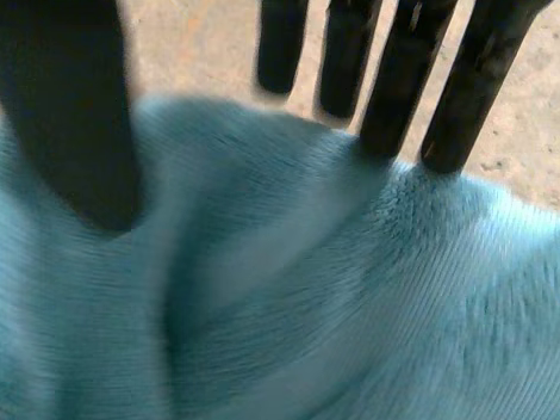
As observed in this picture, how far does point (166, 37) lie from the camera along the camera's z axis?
80.0 cm

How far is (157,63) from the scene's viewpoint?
79.2cm

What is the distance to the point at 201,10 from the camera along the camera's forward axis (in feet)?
2.60

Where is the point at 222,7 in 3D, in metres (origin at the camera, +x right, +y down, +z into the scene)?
(-0.097, -0.339, 0.782)

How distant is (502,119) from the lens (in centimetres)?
61.2

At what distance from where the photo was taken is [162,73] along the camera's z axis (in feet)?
2.57

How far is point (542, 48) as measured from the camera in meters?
0.63

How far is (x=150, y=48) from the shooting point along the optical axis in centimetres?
80.4

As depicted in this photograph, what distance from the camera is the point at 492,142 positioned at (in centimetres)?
60.7

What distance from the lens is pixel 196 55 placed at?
77.4 cm
